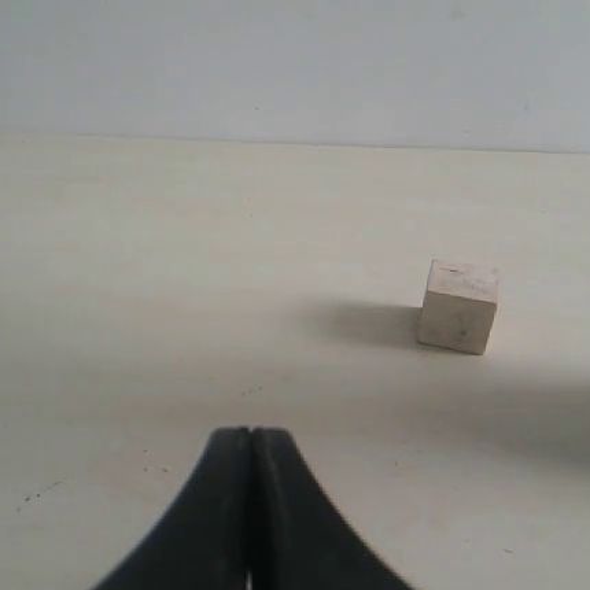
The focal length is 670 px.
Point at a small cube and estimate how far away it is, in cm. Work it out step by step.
Position in the image: (458, 314)
Edges: (450, 349), (468, 264)
Apparent size = √((468 - 450)² + (349 - 264)²) = 87 px
Actual size ≈ 5.3 cm
Distance from the camera = focal length × actual size / apparent size = 670 × 5.3 / 87 = 40.8 cm
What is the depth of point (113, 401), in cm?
37.3
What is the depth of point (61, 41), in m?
0.626
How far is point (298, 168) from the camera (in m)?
0.622
